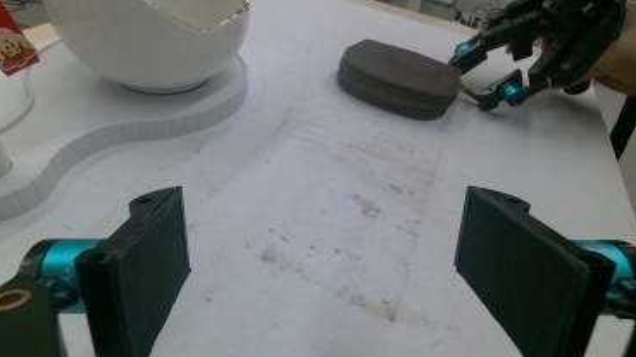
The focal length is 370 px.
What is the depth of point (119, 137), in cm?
25.0
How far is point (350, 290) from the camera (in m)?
0.189
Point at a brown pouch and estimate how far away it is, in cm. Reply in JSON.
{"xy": [399, 78], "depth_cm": 32.4}
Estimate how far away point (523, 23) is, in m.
0.345
